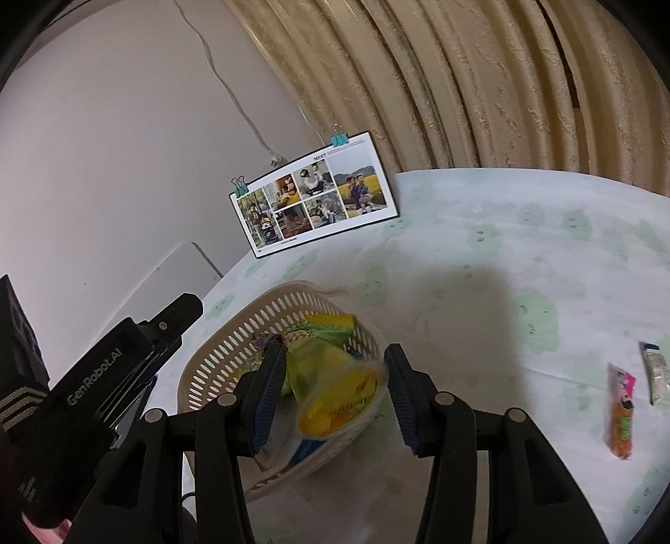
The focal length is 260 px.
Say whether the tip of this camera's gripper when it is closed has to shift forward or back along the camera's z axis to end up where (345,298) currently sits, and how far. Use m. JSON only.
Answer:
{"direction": "forward", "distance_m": 0.063}

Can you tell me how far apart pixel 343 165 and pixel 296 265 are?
176 mm

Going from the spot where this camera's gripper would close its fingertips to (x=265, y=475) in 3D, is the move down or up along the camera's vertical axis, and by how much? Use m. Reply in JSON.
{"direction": "down", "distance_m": 0.076}

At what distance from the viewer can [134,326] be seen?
8.7 cm

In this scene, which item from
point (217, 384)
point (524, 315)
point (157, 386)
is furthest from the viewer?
point (157, 386)

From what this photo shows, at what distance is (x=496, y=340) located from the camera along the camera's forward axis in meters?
0.178

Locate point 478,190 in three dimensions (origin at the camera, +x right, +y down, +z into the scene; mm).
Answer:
(218, -142, 326)

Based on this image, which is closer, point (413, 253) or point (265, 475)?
point (265, 475)

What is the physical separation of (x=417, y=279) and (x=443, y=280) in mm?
30

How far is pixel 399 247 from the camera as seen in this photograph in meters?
0.328

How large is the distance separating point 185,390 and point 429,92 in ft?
2.964

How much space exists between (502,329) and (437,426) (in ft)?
0.524

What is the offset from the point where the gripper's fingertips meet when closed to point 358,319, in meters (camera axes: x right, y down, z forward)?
(0.015, -0.013, 0.039)

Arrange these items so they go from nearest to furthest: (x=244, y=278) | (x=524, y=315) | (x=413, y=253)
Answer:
(x=524, y=315) → (x=413, y=253) → (x=244, y=278)

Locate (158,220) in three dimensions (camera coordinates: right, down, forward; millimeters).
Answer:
(-616, -222, 732)

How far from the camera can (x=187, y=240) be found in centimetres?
81.8

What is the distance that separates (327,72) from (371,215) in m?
0.810

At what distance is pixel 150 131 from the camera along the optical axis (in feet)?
2.036

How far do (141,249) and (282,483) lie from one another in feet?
2.993

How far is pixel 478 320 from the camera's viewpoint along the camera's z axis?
200 millimetres

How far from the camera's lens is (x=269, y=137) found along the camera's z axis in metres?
0.937

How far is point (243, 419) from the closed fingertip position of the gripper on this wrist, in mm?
67

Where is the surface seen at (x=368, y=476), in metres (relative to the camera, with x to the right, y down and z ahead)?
(0.025, 0.138, 0.145)

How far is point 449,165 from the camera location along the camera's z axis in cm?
74.7

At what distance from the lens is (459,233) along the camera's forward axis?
0.958 ft

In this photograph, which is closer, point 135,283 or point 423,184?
point 423,184

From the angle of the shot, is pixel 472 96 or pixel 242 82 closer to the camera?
pixel 472 96
